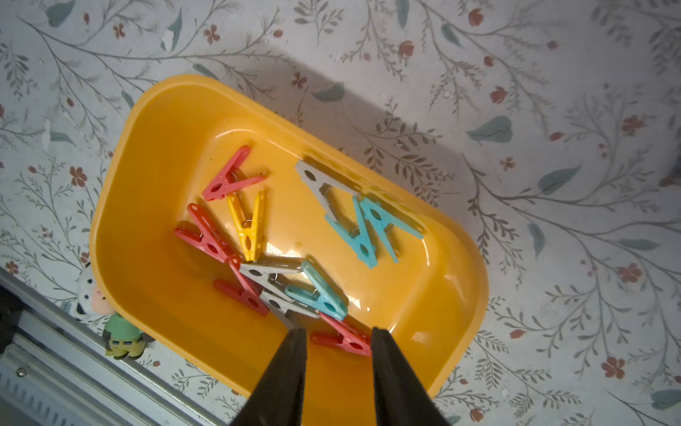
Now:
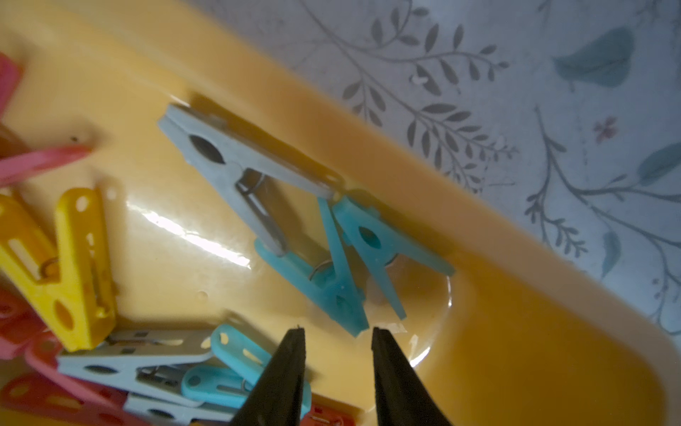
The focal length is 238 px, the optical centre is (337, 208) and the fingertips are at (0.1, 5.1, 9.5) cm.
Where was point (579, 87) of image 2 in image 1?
[484, 143]
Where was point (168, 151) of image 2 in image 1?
[293, 177]
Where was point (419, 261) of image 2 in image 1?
[401, 228]
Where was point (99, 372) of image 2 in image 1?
[254, 274]
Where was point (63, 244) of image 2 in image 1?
[254, 212]
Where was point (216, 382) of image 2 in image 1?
[300, 292]
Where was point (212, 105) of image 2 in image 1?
[311, 159]
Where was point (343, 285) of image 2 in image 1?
[363, 238]
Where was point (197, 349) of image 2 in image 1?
[295, 268]
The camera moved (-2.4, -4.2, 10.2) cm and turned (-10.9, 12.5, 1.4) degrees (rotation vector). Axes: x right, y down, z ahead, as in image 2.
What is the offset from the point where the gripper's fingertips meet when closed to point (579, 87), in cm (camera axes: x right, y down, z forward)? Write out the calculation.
Same point in image 1: (484, 143)
Lens distortion: small
Without the rotation = (484, 143) rotated by (10.9, -12.5, -1.4) degrees = (425, 98)
Parallax in x = 425 - 579 = -154 px
Pixels from centre = 425 - 337 = 88 px
Depth = (focal length * move right - pixels from centre * move ahead) / parallax = (238 * (-2.4) - 88 * 10.2) / (-154) = (-571.2 - 897.6) / (-154) = -1468.8 / (-154) = 9.5 cm
Right of the camera ~ 9.6 cm
Down from the camera ~ -4.6 cm
Offset = (right, down, depth) - fingertips = (9.6, -4.6, 9.5) - (0.1, 5.1, 9.5) = (9.5, -9.7, 0.0) cm
Is that point where the fingertips would close? no
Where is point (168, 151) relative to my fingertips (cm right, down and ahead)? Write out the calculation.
Same point in image 1: (293, 177)
Lens distortion: small
Without the rotation = (293, 177) rotated by (10.9, -12.5, -1.4) degrees = (231, 127)
Parallax in x = 231 - 168 = 63 px
Pixels from centre = 231 - 337 = -106 px
Depth = (focal length * move right - pixels from centre * move ahead) / parallax = (238 * (-2.4) - (-106) * 10.2) / 63 = (-571.2 - (-1081.2)) / 63 = 510 / 63 = 8.1 cm
Right of the camera = (x - centre x) * depth / focal length = (168 - 337) * 8.1 / 238 = -5.8 cm
Down from the camera = (y - centre y) * depth / focal length = (151 - 208) * 8.1 / 238 = -1.9 cm
Offset = (right, down, depth) - fingertips = (-5.8, -1.9, 8.1) - (0.1, 5.1, 9.5) = (-5.9, -7.0, -1.4) cm
Is that point where the fingertips would close? no
